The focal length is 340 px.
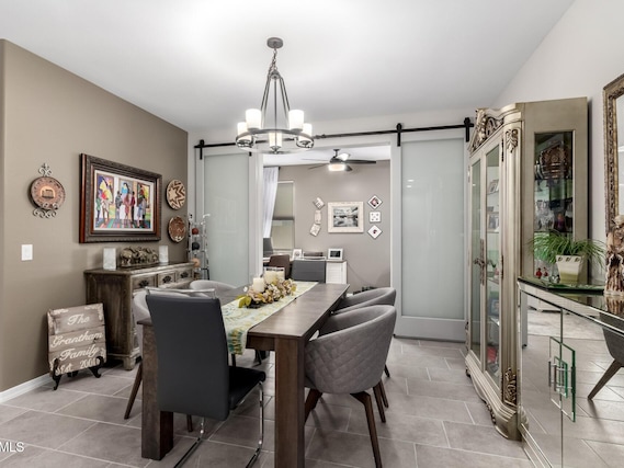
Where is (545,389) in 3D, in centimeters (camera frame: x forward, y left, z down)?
(171, -113, 76)

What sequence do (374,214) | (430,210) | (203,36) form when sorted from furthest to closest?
(374,214) > (430,210) > (203,36)

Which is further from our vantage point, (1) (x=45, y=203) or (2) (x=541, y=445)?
(1) (x=45, y=203)

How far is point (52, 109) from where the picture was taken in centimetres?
280

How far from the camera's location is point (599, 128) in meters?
1.91

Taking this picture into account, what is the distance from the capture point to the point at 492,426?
228 cm

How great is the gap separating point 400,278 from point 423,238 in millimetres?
566

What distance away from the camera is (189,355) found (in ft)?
5.27

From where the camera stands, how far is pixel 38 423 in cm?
217

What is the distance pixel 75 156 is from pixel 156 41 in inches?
53.0

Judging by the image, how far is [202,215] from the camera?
4771mm

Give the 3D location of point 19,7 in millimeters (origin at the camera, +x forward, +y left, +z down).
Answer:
(2087, 1858, -1440)

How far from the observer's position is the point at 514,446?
6.80 feet

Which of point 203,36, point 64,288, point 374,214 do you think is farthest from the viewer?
point 374,214

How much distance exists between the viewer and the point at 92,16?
2203mm

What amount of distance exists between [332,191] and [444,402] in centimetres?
492

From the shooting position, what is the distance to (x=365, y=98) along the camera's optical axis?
368cm

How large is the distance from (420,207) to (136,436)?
3.59 meters

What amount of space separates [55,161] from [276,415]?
2790 millimetres

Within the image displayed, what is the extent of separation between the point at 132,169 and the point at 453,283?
3897 millimetres

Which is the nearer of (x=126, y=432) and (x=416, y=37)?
(x=126, y=432)

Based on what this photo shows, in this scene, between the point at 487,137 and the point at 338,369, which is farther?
the point at 487,137

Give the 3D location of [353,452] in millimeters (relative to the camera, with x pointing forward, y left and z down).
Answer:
(1971, -236, 1250)
